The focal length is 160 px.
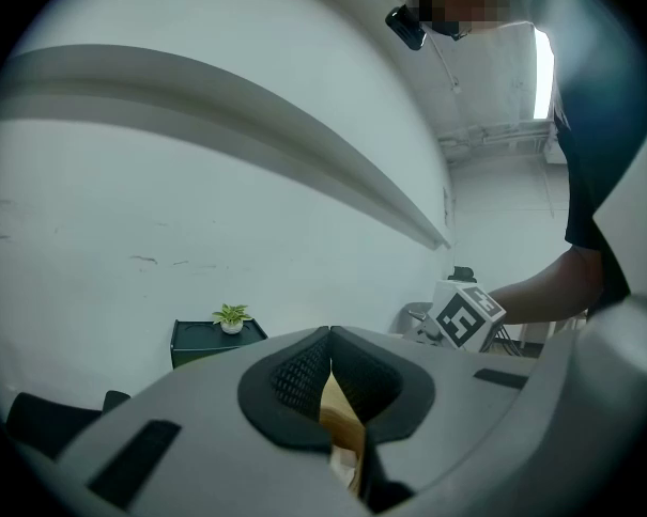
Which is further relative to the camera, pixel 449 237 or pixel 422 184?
pixel 449 237

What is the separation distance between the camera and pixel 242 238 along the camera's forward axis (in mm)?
463

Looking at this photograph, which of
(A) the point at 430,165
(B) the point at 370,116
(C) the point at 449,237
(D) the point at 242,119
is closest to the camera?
(D) the point at 242,119

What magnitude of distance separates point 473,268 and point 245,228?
10.096 feet

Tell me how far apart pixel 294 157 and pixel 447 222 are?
229.4 centimetres

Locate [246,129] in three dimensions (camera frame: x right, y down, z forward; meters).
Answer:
(-0.261, -0.432, 0.422)

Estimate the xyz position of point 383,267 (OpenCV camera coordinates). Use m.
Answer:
(0.393, 0.062, 1.024)

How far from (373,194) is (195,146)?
89.1 centimetres

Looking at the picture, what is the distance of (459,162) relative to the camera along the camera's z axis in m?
2.11

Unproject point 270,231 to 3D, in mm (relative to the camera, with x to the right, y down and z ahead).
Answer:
(-179, -91, 521)

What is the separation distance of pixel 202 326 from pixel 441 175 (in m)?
2.59

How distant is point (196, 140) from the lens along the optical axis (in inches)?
13.04

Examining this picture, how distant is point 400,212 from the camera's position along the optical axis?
44.98 inches

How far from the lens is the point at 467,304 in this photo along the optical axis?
157mm

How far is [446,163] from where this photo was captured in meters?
2.06

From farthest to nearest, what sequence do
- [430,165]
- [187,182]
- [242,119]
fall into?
[430,165], [242,119], [187,182]

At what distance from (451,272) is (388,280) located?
2124 millimetres

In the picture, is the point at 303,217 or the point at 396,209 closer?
the point at 303,217

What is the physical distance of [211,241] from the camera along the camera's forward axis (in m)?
0.40

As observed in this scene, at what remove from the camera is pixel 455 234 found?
2.27 m

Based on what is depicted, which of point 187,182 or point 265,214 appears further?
point 265,214

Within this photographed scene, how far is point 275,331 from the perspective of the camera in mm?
559

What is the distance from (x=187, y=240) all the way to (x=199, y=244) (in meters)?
0.03
